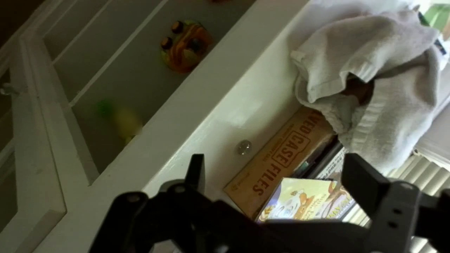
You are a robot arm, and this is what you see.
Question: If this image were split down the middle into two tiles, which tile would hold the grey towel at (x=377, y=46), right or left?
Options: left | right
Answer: right

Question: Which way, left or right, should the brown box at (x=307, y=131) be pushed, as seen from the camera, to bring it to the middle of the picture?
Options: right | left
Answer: left

